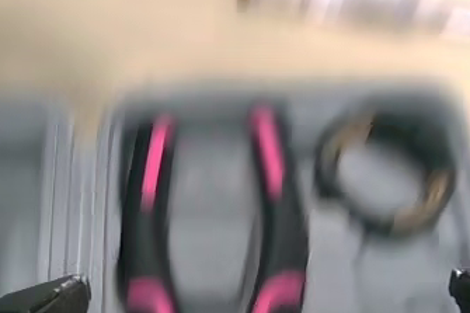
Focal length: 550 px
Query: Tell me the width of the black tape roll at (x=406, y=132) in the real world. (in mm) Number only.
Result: 47
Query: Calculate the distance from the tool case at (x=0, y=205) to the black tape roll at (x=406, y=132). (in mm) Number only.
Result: 142
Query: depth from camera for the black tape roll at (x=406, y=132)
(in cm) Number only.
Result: 19.3
